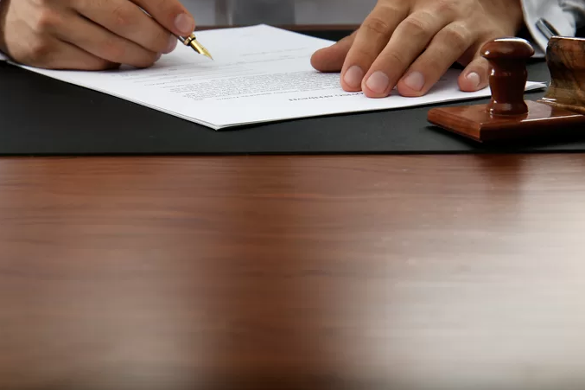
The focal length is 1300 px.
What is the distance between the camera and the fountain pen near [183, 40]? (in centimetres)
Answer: 80.0 cm.
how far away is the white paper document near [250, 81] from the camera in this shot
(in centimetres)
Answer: 73.4 cm.
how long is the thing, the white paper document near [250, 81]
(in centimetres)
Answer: 28.8 cm.
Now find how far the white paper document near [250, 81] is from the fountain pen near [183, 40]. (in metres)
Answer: 0.079 m.
